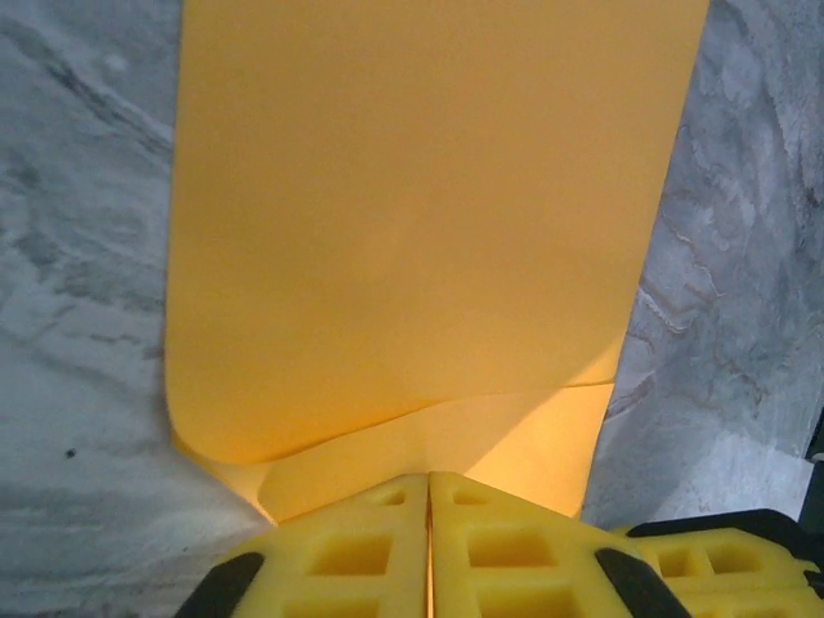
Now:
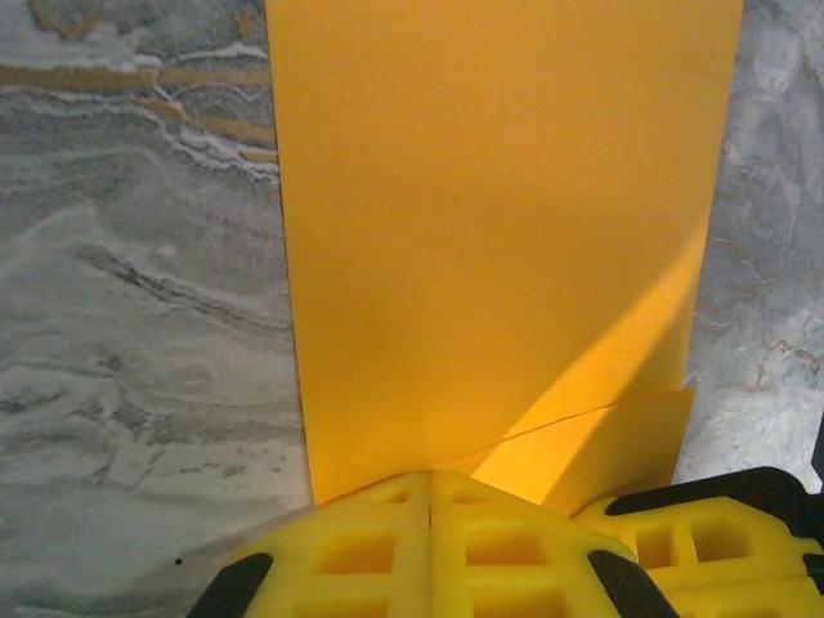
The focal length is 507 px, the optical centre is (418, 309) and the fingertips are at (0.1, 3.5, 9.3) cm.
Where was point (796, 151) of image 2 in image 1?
[753, 171]
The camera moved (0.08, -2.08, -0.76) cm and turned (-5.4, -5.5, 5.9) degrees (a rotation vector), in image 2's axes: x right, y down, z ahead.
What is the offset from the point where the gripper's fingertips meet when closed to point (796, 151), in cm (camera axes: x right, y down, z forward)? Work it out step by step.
Match in image 1: (753, 171)
Lens distortion: small
Corrected for the turn = (753, 171) rotated by (5.4, 5.5, -5.9) degrees = (821, 65)
Shift in y = 65 - 151 = -86 px
Pixels from centre = 65 - 309 = -244 px
Depth = (focal length * move down - pixels from centre * move ahead) / shift = (507 * (-2.08) - (-244) * (-0.76)) / (-86) = (-1054.56 - 185.44) / (-86) = -1240 / (-86) = 14.4 cm
Right of the camera ~ 10.9 cm
Down from the camera ~ -4.6 cm
From the fingertips = (right, down, depth) - fingertips = (10.9, -4.6, 14.4) - (0.1, 3.5, 9.3) = (10.8, -8.1, 5.1) cm
Between the fingers? no
